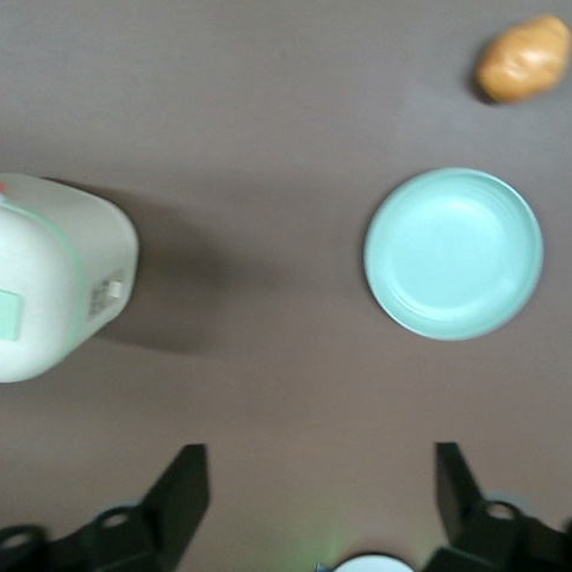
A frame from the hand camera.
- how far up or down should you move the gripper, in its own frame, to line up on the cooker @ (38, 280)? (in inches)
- 1.2 inches up
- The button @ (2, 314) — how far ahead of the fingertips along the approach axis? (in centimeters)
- 22.8 centimeters
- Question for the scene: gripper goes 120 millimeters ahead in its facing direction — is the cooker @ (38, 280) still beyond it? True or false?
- true
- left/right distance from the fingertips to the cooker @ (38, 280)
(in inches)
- 10.0 inches to the left
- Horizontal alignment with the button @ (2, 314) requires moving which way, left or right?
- left
